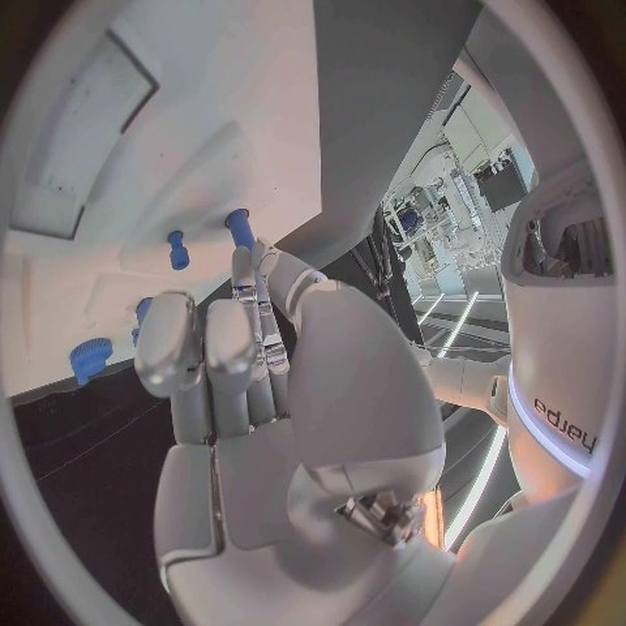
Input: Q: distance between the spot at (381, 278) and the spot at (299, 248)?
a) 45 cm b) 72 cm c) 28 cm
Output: a
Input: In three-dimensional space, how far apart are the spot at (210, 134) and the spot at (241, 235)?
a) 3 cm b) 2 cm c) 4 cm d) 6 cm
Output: d
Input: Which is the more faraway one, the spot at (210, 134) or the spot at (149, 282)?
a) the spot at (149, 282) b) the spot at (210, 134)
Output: a
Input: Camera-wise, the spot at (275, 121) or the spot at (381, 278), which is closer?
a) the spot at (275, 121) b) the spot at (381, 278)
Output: a
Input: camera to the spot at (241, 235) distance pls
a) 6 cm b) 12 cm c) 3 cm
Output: b
